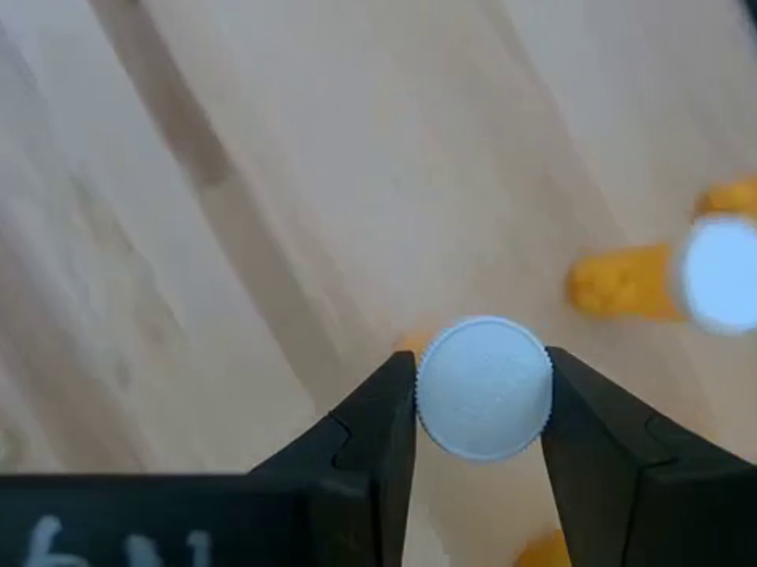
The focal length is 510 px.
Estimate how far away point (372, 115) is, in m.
0.165
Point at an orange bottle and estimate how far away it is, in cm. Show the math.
Position in the image: (483, 388)
Edge pixels: (484, 315), (484, 460)
Apparent size = 460 - 315 = 145 px
Real size ≈ 2.7 cm
Depth = focal length · real size / apparent size = 510 · 2.7 / 145 = 9.5 cm
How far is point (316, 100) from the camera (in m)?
0.161
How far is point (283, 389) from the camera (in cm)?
29.9
